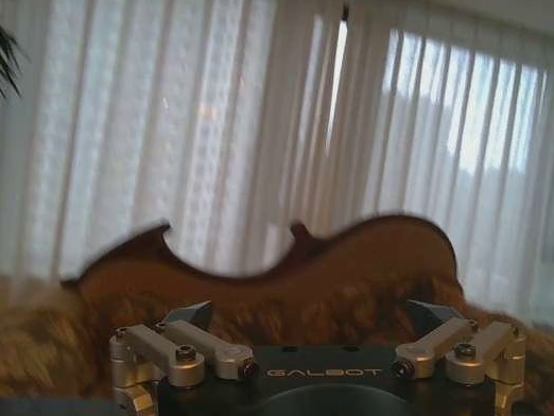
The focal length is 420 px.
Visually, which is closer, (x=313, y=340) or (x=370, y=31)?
(x=313, y=340)

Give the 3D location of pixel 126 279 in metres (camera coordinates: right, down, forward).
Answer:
(-0.575, 0.275, 1.613)

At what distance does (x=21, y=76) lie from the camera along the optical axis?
2088 mm

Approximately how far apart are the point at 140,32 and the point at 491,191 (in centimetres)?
230.7

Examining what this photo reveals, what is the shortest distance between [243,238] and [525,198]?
6.233 ft

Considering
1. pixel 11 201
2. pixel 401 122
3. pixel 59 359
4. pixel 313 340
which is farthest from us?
pixel 401 122

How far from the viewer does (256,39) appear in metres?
2.321

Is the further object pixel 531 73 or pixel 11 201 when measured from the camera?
pixel 531 73

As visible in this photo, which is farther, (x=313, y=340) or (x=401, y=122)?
(x=401, y=122)

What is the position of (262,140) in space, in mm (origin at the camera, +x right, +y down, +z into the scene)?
(-79, -378, 2359)

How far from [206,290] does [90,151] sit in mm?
1058

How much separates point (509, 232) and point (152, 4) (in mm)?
2563

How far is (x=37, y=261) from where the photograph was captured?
2152 mm

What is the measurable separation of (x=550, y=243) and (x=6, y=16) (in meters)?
3.483

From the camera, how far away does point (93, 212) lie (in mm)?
2194

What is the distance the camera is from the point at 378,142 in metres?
2.525

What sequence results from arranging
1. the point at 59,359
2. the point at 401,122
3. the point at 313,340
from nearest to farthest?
the point at 59,359 → the point at 313,340 → the point at 401,122

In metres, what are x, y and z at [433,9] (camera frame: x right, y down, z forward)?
(0.964, -1.226, 2.546)

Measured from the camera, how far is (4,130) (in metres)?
2.102

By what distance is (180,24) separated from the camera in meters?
2.232

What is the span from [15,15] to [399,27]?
207.6 centimetres

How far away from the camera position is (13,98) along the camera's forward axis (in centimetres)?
209.3

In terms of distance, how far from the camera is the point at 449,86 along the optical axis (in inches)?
102.20
